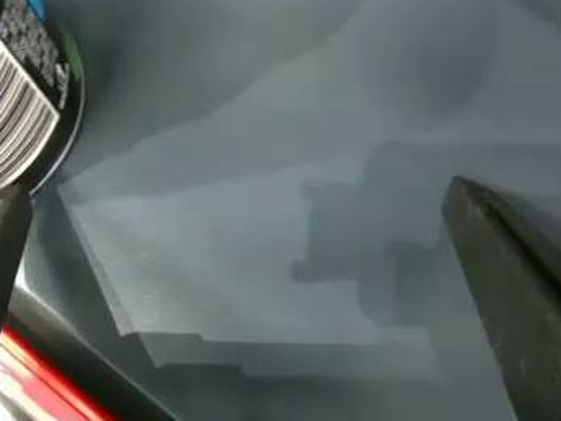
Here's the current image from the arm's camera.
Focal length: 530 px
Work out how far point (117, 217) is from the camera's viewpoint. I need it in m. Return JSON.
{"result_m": 0.121}
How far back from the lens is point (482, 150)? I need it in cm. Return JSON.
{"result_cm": 13.5}
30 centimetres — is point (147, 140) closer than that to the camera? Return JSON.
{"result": true}
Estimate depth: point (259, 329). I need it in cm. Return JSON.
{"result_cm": 11.9}
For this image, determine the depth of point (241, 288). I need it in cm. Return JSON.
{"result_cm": 12.0}
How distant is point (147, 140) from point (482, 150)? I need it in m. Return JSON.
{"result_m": 0.078}
